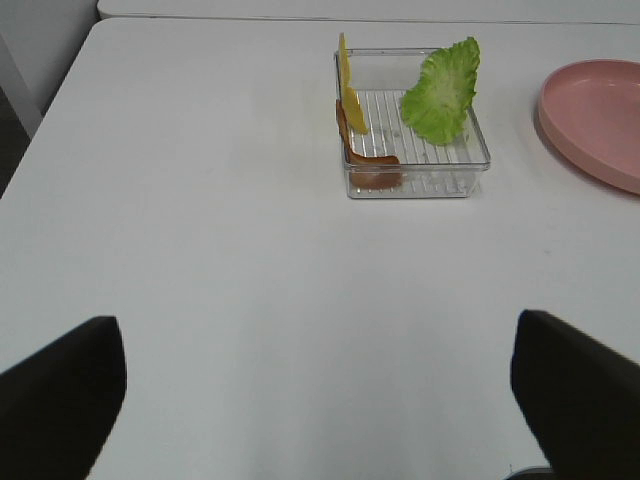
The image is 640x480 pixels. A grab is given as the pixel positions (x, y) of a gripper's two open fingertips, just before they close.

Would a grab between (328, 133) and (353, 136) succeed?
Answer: Yes

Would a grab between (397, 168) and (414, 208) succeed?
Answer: Yes

